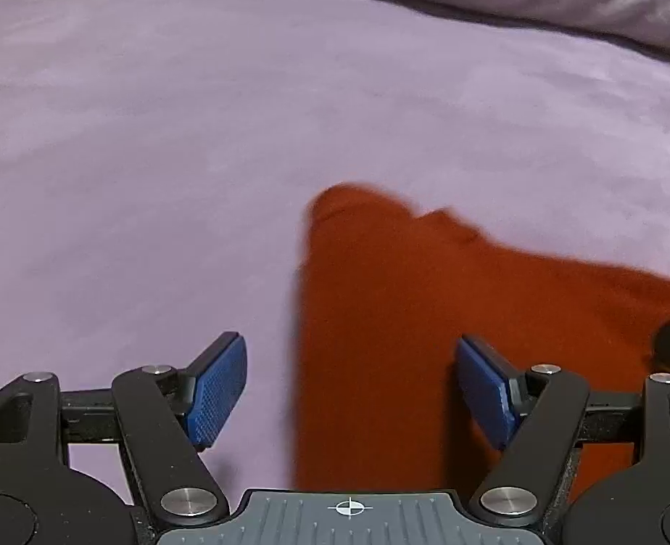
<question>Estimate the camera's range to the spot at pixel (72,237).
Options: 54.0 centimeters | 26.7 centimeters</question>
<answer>26.7 centimeters</answer>
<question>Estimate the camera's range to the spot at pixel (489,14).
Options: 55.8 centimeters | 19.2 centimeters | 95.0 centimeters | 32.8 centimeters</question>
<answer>55.8 centimeters</answer>
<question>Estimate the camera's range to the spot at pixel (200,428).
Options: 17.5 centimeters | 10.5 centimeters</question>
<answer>10.5 centimeters</answer>
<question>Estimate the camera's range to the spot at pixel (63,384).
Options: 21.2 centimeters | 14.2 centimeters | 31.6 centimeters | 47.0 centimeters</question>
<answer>21.2 centimeters</answer>
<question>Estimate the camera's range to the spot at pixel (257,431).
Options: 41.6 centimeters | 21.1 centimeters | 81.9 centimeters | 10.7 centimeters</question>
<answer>21.1 centimeters</answer>
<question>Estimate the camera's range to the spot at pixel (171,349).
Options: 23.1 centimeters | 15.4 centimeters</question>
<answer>23.1 centimeters</answer>
